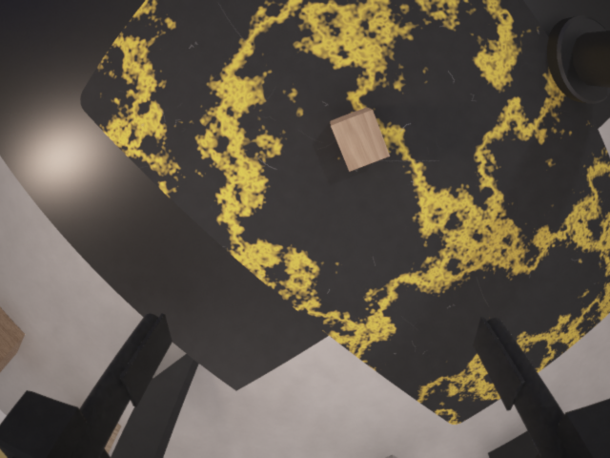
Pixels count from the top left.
Query: Range to the surface at (542,264) (centimetres)?
Result: 32.7
Query: Depth to the surface at (348,77), please. Answer in centimetres.
Result: 27.0
Query: which is deeper the block near (359,138) or the surface at (531,272)
Result: surface at (531,272)
Query: Of the surface at (395,349) and the surface at (566,372), which is a longer way from the camera?
Result: surface at (566,372)
Query: the depth at the surface at (71,70) (centimetres)?
Result: 27.4
Query: Estimate how far the surface at (566,372) lies from the block near (359,138) in the physical scene. Answer in centimetres.
Result: 233.9
Query: From this vantage point, how far off is the surface at (148,186) (centimetres)?
Result: 32.0
